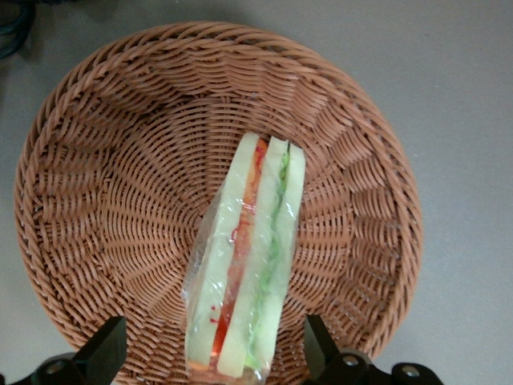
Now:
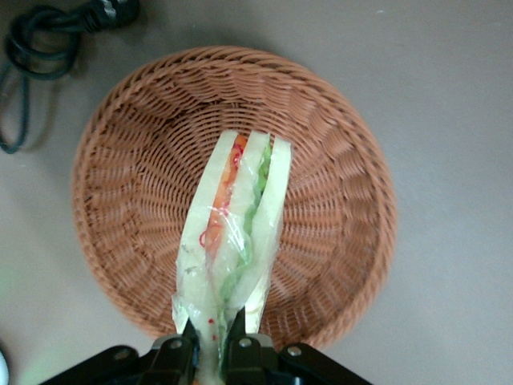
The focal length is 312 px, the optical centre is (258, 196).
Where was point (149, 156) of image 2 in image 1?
[118, 158]
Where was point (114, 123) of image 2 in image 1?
[71, 116]
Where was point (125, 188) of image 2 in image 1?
[87, 197]
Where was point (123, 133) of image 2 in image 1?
[84, 129]
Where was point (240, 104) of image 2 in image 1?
[231, 99]
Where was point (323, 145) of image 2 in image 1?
[331, 151]
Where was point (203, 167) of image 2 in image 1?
[185, 173]
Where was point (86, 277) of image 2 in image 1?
[38, 304]
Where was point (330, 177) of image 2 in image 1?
[338, 190]
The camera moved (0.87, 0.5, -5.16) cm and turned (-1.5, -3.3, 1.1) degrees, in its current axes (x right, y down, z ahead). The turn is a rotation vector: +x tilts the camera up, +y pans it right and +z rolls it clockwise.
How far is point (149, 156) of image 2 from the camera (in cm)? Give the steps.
In image 1: (118, 158)
Lens distortion: small
Corrected for the turn = (118, 158) rotated by (1.5, 3.3, -1.1) degrees = (138, 153)
Parallax in x = 138 - 149 = -11 px
Pixels from centre = 138 - 258 = -120 px
Depth = (focal length * move right - pixels from centre * move ahead) / parallax = (312 * 0.87 - (-120) * (-5.16)) / (-11) = (271.44 - 619.2) / (-11) = -347.76 / (-11) = 31.6 cm
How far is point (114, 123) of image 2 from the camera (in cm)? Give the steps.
In image 1: (71, 116)
Lens distortion: small
Corrected for the turn = (71, 116) rotated by (1.5, 3.3, -1.1) degrees = (92, 113)
Parallax in x = 92 - 114 = -22 px
Pixels from centre = 92 - 258 = -166 px
Depth = (focal length * move right - pixels from centre * move ahead) / parallax = (312 * 0.87 - (-166) * (-5.16)) / (-22) = (271.44 - 856.56) / (-22) = -585.12 / (-22) = 26.6 cm
